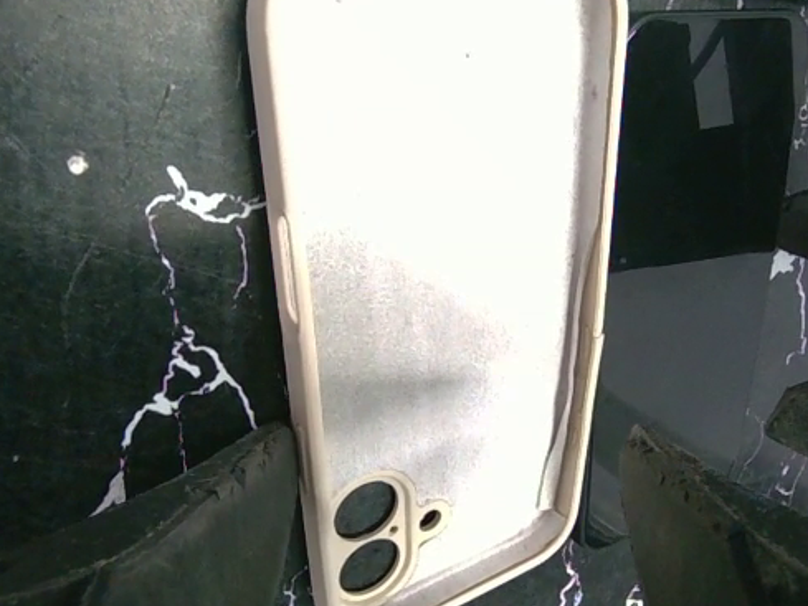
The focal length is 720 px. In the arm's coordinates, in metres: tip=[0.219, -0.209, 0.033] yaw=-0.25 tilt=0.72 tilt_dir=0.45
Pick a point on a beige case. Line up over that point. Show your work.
Beige case: pixel (437, 58)
Where the gripper would land: (413, 406)
Gap right in the image: about 0.005 m
Gap up in the image: about 0.073 m
Image right, in the arm's axes = (cos(yaw), sin(yaw)) = (cos(-0.25), sin(-0.25)) = (0.969, -0.247)
Image up, in the arm's axes = (-sin(yaw), cos(yaw)) = (0.247, 0.969)
Move = gap right * image right + gap up * image up = 0.005 * (0.969, -0.247) + 0.073 * (0.247, 0.969) = (0.023, 0.070) m
New position = tip + move = (0.219, -0.209) + (0.023, 0.070) = (0.242, -0.139) m
Distance to move = sqrt(0.023^2 + 0.070^2) = 0.074 m
Already lined up (within 0.02 m)? 0.074 >= 0.02, so no
